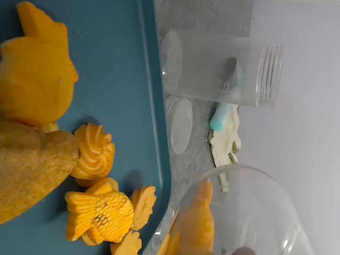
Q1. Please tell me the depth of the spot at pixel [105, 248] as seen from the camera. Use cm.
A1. The spot at pixel [105, 248] sits about 25.3 cm away.

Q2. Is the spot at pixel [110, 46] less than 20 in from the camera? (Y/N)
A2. Y

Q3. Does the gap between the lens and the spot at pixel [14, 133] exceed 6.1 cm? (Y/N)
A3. Y

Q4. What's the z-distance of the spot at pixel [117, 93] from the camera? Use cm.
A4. Roughly 24.4 cm from the viewpoint.

